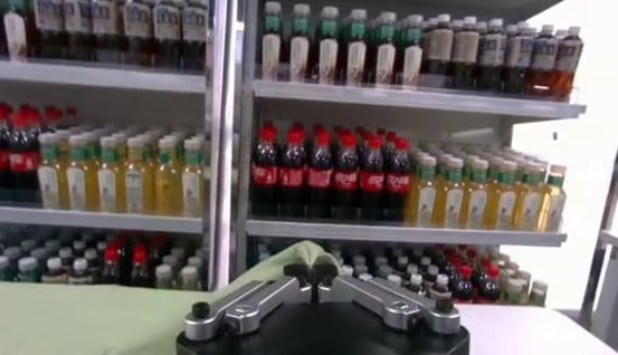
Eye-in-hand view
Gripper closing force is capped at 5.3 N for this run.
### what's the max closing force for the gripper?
5.3 N

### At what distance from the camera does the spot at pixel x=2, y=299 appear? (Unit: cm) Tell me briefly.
Roughly 38.6 cm.

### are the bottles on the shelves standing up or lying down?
They're standing upright in rows.

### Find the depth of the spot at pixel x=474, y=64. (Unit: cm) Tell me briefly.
Its depth is about 99.4 cm.

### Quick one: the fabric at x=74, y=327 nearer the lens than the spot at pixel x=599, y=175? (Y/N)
Y

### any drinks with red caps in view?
Yes, there are dark bottles with red caps.

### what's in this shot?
A two-jaw gripper in front of metal shelves stocked with rows of bottled drinks, with a pale green cloth at the lower left.

